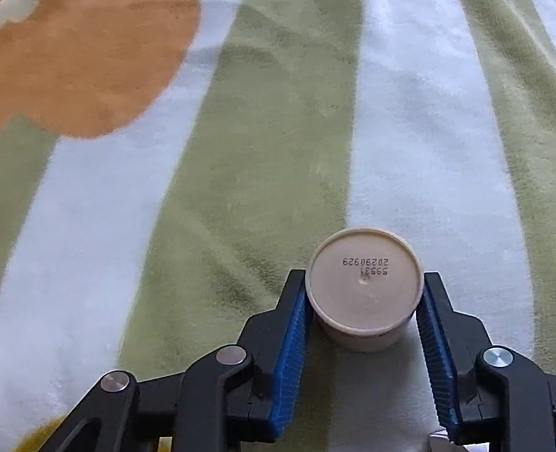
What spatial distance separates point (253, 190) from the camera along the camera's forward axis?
0.151 m

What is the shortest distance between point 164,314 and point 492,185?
134mm

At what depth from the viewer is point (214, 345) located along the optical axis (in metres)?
0.123

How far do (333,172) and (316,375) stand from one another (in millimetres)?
77

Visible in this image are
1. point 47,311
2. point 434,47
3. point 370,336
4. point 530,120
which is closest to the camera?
point 370,336

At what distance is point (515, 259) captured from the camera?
0.126 metres

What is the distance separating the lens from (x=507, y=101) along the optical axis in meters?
0.164

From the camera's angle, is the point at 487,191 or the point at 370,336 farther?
the point at 487,191

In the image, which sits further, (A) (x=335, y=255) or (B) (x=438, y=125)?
(B) (x=438, y=125)

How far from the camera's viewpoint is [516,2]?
0.209 m

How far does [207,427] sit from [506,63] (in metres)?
0.219

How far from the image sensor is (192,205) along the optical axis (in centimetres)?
14.9

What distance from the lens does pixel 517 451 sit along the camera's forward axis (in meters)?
0.046

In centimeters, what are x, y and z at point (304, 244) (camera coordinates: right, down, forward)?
(0.9, 0.7, 13.8)

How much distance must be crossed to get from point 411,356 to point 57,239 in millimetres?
141

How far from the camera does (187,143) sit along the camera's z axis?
0.538 ft

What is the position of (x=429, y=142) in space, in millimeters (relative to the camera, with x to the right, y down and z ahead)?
(64, -35, 155)
